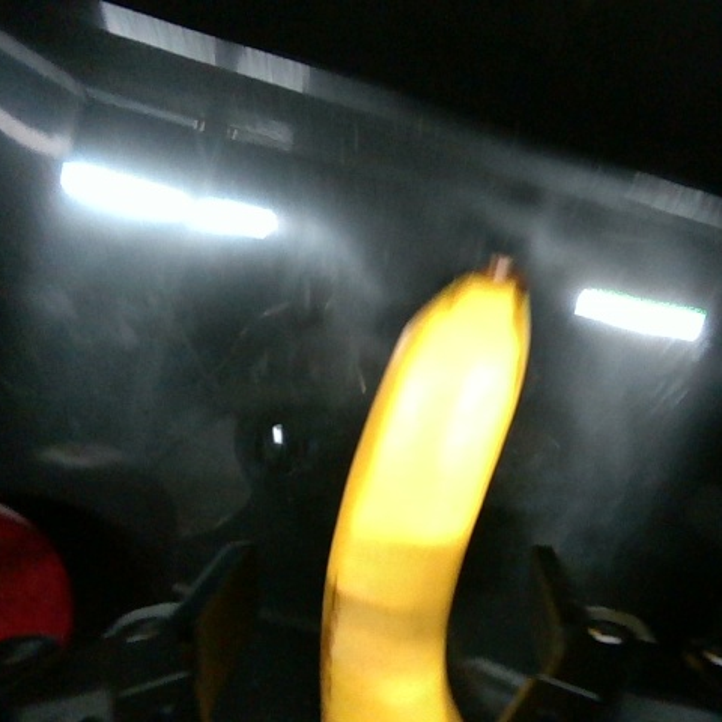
Relative to the jaws, the side-to-side position of the banana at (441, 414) is 0.5 inches to the right.
From the hand's current position, the apple is to the left.
The gripper's vertical error to the banana, expressed in its own frame, is 2.1 inches up.
